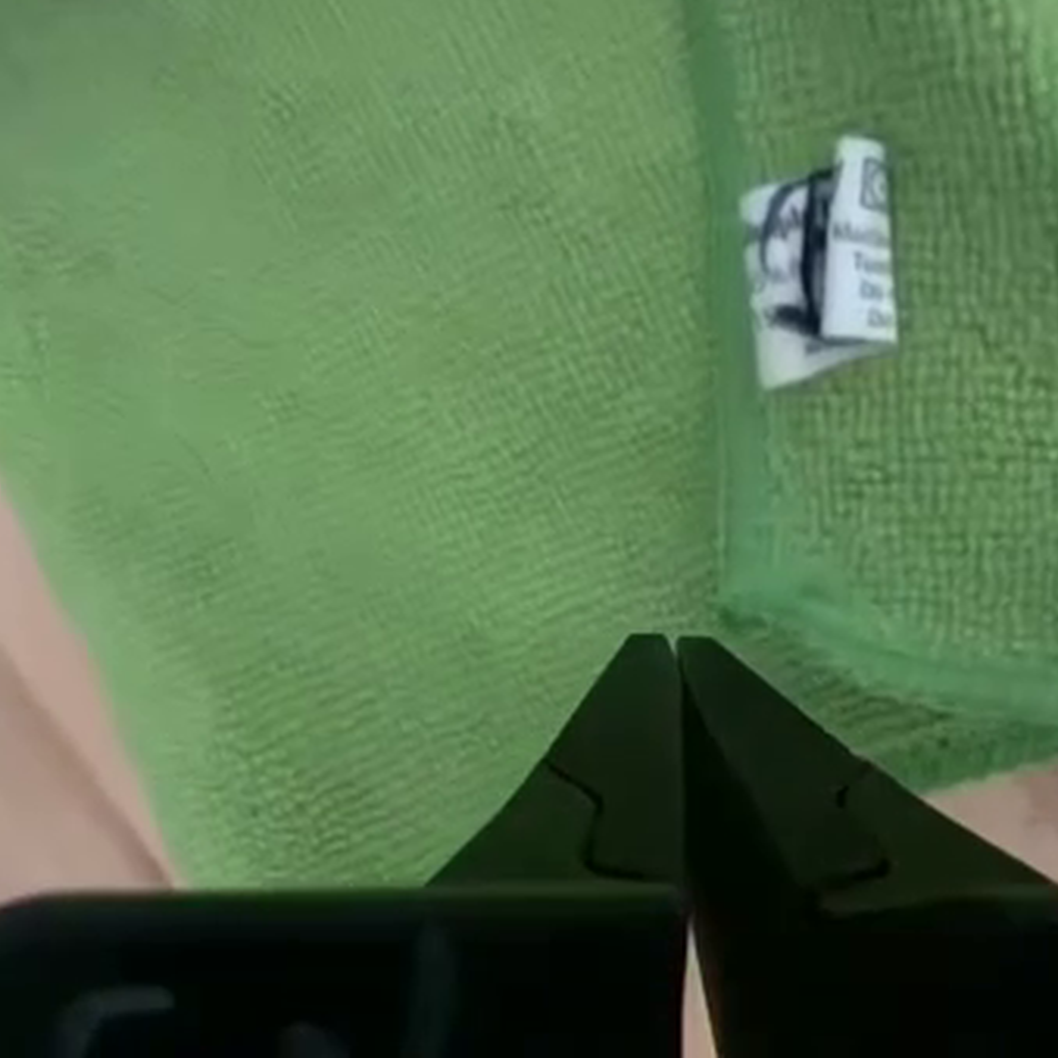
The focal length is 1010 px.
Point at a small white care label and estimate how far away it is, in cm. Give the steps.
Location: (819, 216)
Opposite edges: (811, 176), (830, 366)
Size in pixels = √((830 − 811)² + (366 − 176)²) = 191 px
Actual size ≈ 2.1 cm
Distance from the camera = focal length × actual size / size in pixels = 1010 × 2.1 / 191 = 11.1 cm
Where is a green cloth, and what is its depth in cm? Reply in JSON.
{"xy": [310, 198], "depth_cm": 13.8}
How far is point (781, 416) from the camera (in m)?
0.118
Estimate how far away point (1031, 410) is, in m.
0.107
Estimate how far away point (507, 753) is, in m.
0.143
